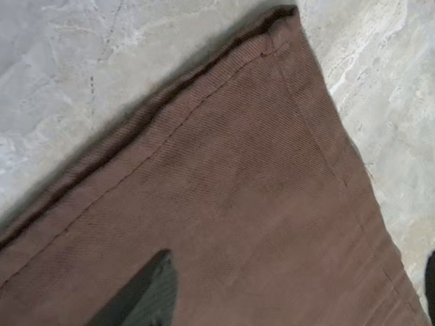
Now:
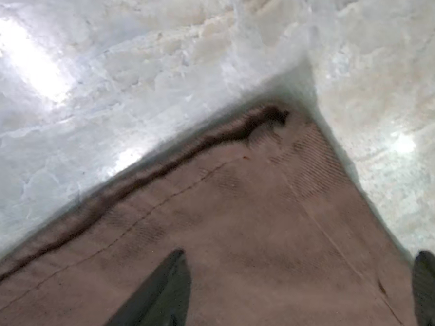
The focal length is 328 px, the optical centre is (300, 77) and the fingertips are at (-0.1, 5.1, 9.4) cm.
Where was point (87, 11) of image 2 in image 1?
out of view
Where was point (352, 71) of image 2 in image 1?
[27, 153]
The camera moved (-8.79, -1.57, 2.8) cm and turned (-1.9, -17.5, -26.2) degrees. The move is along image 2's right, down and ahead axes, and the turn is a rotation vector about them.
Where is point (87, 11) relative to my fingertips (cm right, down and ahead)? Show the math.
Same point in image 1: out of view, so can't triangulate
Depth ≈ 10.5 cm
Right of the camera = (x − centre x) × depth / focal length = (87 − 300) × 10.5 / 328 = -6.8 cm
Down from the camera = (y − centre y) × depth / focal length = (11 − 77) × 10.5 / 328 = -2.1 cm
From the fingertips = (right, down, depth) − fingertips = (-6.8, -2.1, 10.5) − (-0.1, 5.1, 9.4) = (-6.7, -7.2, 1.1) cm
Is that point where the fingertips would close? no
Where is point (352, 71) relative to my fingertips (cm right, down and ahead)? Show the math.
Same point in image 1: (27, 153)
Lens distortion: small
With the camera's turn undone = (27, 153) rotated by (1.9, 17.5, 26.2) degrees = (162, 44)
Parallax in x = 162 − 352 = -190 px
Pixels from centre = 162 − 300 = -138 px
Depth = (focal length × move right − pixels from centre × move ahead) / parallax = (328 × (-8.79) − (-138) × 2.8) / (-190) = (-2883.12 − (-386.4)) / (-190) = -2496.72 / (-190) = 13.1 cm
Right of the camera = (x − centre x) × depth / focal length = (352 − 300) × 13.1 / 328 = 2.1 cm
Down from the camera = (y − centre y) × depth / focal length = (71 − 77) × 13.1 / 328 = -0.2 cm
From the fingertips = (right, down, depth) − fingertips = (2.1, -0.2, 13.1) − (-0.1, 5.1, 9.4) = (2.2, -5.3, 3.7) cm
Is that point where the fingertips would close? no
